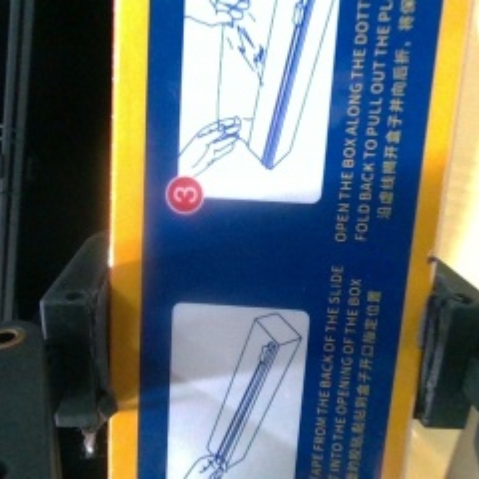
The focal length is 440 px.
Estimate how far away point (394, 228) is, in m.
0.08
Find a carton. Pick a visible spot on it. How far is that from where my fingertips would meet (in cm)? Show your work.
Where the fingertips would meet: pixel (237, 264), depth: about 11.2 cm
Carton: pixel (280, 240), depth: about 7.9 cm
Forward = object depth - fingertip depth = 7.9 - 11.2 = -3.3 cm
Right of the fingertips: about 0.5 cm
Down from the fingertips: about -0.6 cm
Total distance = sqrt(forward^2 + right^2 + down^2) = sqrt((-3.3)^2 + 0.5^2 + (-0.6)^2) = 3.4 cm
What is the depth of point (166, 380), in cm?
8.5
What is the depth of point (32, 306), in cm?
93.5
